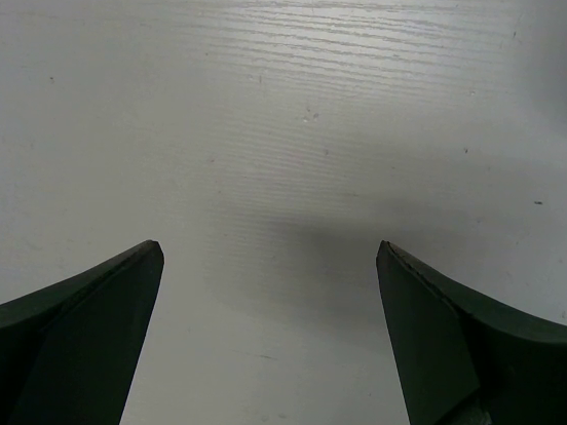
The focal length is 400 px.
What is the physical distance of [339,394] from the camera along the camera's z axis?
0.294 m

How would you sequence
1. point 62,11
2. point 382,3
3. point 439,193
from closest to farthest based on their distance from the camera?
point 382,3, point 439,193, point 62,11

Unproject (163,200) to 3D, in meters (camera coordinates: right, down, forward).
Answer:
(-0.084, -0.008, 0.282)

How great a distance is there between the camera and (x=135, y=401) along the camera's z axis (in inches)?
13.38

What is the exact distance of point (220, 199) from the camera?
272mm

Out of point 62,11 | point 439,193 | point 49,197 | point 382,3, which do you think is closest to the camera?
point 382,3

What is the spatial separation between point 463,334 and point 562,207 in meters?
0.195

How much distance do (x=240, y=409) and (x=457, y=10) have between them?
0.311m

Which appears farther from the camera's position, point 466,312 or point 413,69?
point 413,69

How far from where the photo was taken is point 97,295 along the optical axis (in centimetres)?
9.9

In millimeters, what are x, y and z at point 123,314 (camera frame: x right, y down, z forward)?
(-46, 29, 116)

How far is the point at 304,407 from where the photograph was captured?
30.3 centimetres

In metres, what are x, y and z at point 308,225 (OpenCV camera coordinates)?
(0.016, 0.008, 0.263)

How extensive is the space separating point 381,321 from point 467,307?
0.194 m

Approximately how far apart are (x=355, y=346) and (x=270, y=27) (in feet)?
0.707

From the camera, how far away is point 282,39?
0.774ft

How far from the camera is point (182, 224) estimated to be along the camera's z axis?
28.4 cm

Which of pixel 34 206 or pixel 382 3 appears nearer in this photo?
pixel 382 3

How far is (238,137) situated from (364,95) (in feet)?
0.269

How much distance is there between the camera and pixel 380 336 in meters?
0.274

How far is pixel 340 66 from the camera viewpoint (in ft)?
0.765

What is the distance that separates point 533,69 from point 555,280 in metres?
0.125
